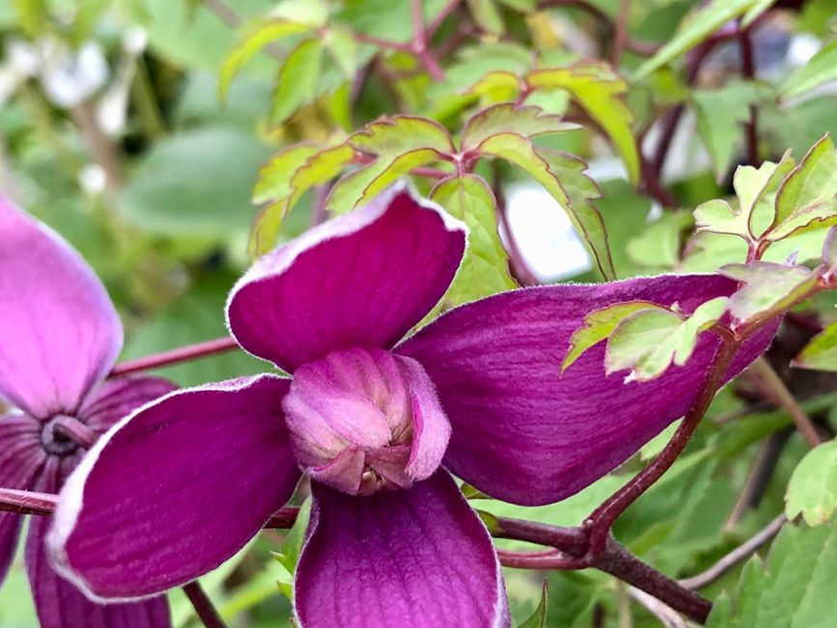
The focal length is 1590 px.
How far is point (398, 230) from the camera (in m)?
0.169
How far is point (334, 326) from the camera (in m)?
0.181
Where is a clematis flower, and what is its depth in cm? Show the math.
Pixel: (377, 454)
Endpoints: (74, 578), (729, 290)
Apparent size = sqrt((729 - 74)**2 + (578 - 290)**2) = 716 px
Actual size ~ 8.0 cm
Depth = focal length * actual size / apparent size = 1590 * 8.0 / 716 = 17.8 cm
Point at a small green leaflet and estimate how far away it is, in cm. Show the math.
Pixel: (479, 242)
Endpoints: (465, 175), (485, 295)
Apparent size = sqrt((485 - 465)**2 + (295 - 175)**2) = 122 px
Actual size ~ 1.5 cm
Depth = focal length * actual size / apparent size = 1590 * 1.5 / 122 = 19.5 cm
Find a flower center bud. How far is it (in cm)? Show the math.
Pixel: (365, 421)
Endpoints: (284, 398), (446, 446)
Apparent size = sqrt((446 - 284)**2 + (446 - 398)**2) = 169 px
Actual size ~ 1.9 cm
Depth = focal length * actual size / apparent size = 1590 * 1.9 / 169 = 17.9 cm
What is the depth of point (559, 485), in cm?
18.2
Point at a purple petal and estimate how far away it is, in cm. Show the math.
Pixel: (550, 407)
Endpoints: (449, 415), (776, 326)
Apparent size = sqrt((776 - 449)**2 + (415 - 326)**2) = 339 px
Actual size ~ 3.9 cm
Depth = focal length * actual size / apparent size = 1590 * 3.9 / 339 = 18.3 cm
